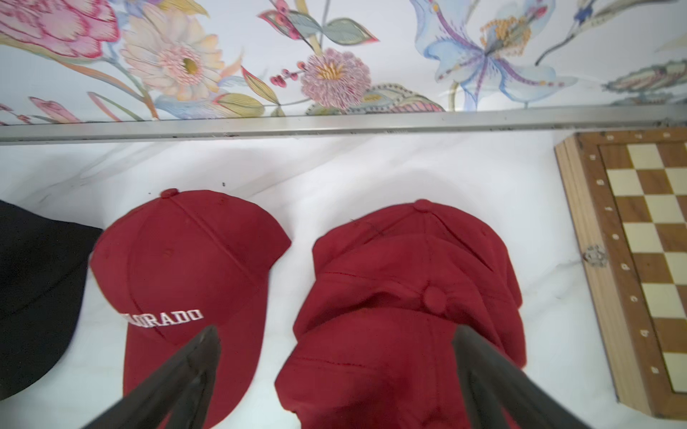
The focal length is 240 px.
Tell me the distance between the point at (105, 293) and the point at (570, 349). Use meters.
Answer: Close to 0.428m.
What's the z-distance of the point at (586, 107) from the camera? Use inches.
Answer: Around 12.1in.
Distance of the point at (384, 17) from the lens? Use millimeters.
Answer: I'd estimate 234mm.
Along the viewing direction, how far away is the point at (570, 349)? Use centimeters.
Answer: Looks like 22.9cm.
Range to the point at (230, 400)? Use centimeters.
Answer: I'd say 23.1cm.
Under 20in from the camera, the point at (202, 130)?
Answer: Yes
